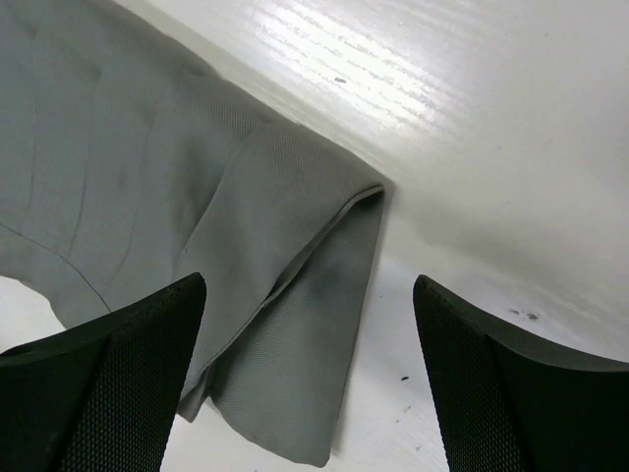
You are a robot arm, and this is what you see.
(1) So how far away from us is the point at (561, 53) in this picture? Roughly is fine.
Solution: The depth is 13 cm.
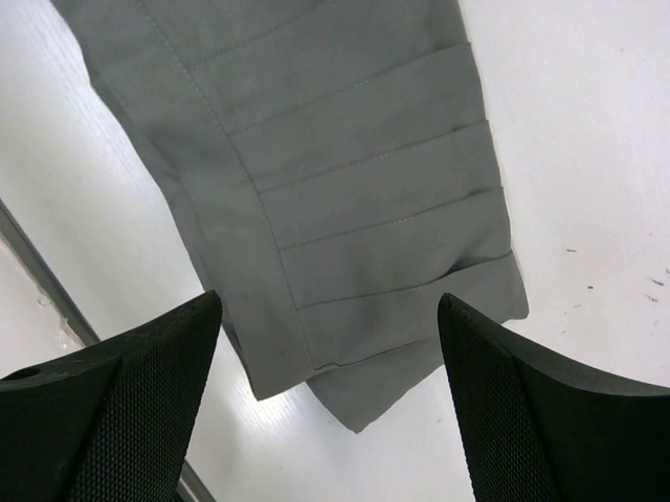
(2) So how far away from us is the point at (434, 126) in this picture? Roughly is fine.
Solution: The depth is 27 cm.
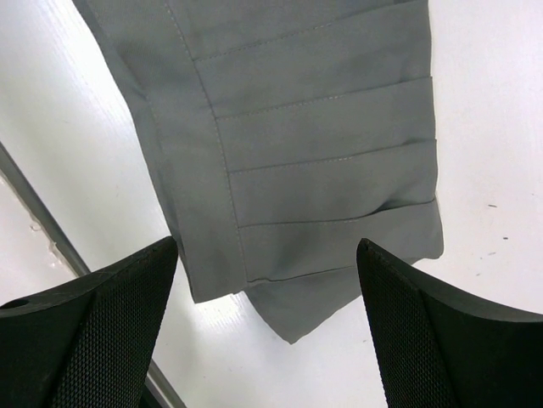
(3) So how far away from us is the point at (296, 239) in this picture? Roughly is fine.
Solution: The depth is 27 cm.
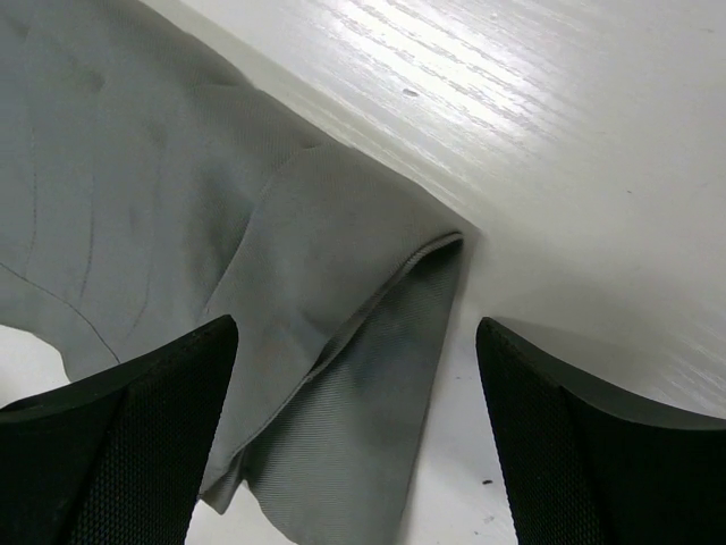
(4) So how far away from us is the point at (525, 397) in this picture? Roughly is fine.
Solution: The depth is 10 cm.
